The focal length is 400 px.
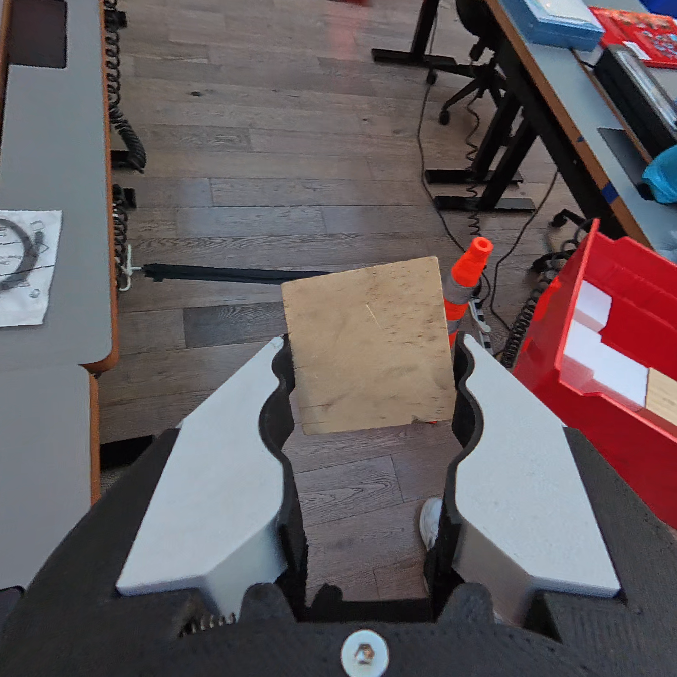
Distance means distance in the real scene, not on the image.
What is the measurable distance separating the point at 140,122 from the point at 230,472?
2.305 meters

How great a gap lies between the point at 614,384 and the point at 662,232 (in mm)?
762

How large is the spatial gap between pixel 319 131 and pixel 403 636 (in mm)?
2392

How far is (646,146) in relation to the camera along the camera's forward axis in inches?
39.57

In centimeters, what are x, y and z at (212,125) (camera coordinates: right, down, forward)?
(-56.3, -97.9, 207.6)

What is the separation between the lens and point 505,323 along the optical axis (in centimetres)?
171.6

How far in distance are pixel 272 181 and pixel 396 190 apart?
1.948 feet

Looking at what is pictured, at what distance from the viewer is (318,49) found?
257.9 centimetres

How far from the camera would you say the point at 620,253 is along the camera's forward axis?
387mm

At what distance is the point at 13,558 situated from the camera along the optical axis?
18.70 inches

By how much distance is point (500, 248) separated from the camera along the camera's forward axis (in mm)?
1951

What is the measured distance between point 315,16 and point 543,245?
206.6 cm

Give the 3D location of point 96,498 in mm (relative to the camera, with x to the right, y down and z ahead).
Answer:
(-302, 208, 532)

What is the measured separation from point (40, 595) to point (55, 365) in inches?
25.44

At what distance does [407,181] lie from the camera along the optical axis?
2098 mm

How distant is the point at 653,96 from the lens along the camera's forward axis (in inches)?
40.25

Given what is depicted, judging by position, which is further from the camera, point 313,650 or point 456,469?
point 456,469

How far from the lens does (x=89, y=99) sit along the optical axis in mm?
912

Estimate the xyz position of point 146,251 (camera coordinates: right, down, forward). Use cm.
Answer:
(-70.2, -31.1, 164.5)
